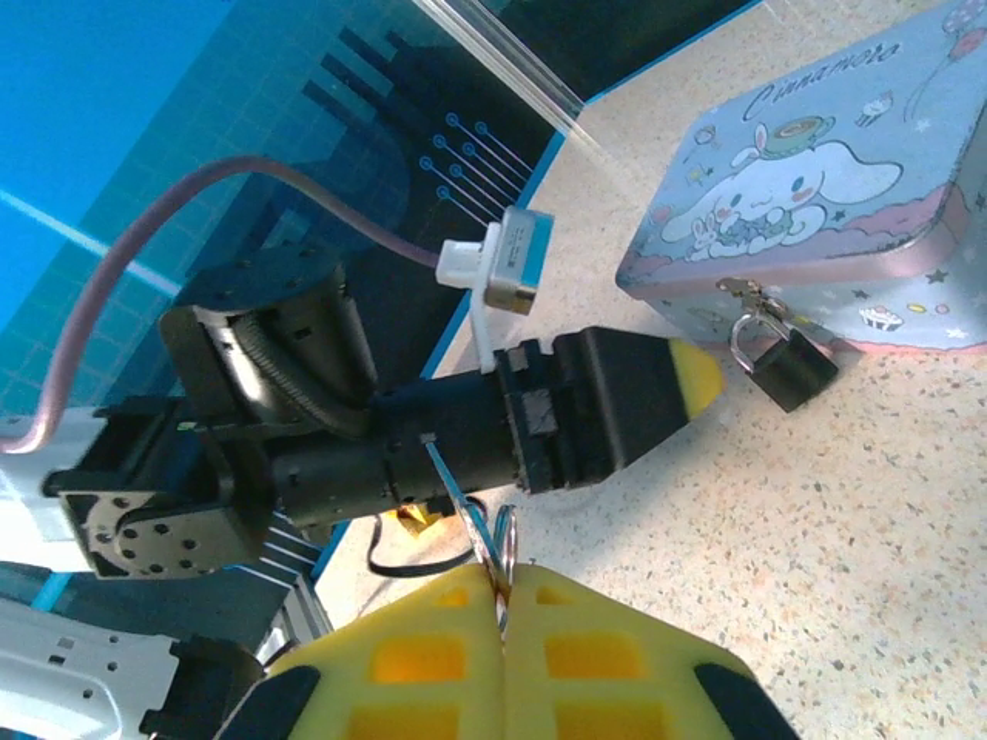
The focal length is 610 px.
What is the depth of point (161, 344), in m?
0.669
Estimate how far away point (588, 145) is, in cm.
72.6
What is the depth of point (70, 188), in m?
0.625
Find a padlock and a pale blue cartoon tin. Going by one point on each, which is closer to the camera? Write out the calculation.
Padlock: pixel (793, 370), depth ≈ 28.5 cm
Pale blue cartoon tin: pixel (830, 188), depth ≈ 24.7 cm
Compare the depths: 24.7 < 28.5
Closer to the camera: pale blue cartoon tin
